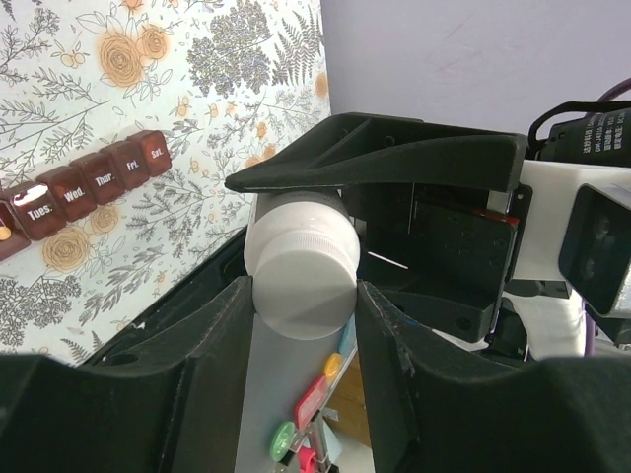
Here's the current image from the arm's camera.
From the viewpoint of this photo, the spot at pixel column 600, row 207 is 14.4 centimetres away.
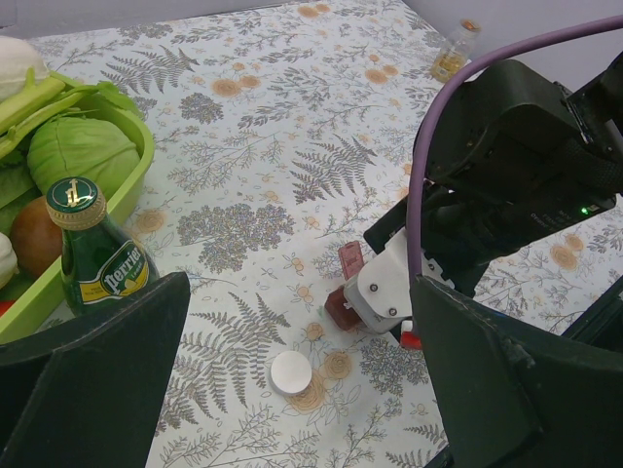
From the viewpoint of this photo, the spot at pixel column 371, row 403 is 36.0 centimetres away.
